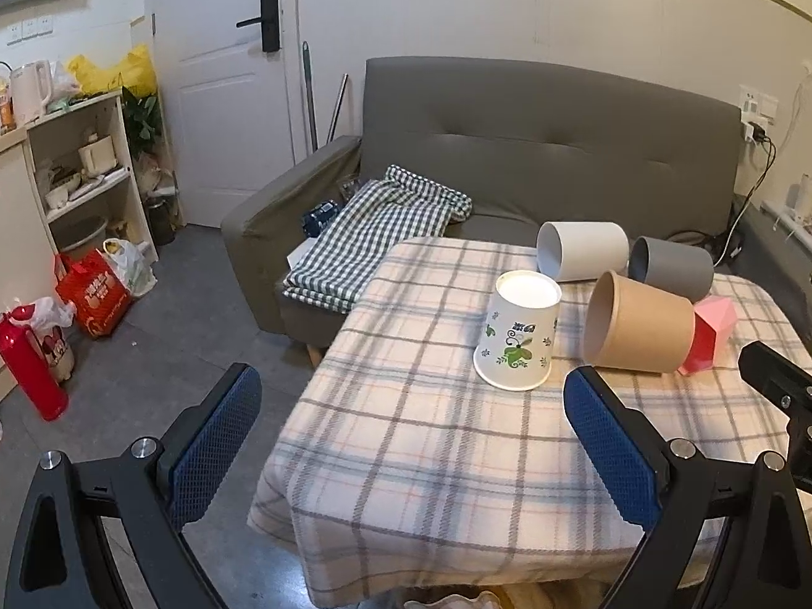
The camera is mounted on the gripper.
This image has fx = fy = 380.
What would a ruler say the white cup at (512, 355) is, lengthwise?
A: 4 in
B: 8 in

A

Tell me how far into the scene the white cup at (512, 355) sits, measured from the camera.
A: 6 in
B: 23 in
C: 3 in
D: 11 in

D

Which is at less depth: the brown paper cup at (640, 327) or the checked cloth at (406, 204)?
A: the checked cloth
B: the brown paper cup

B

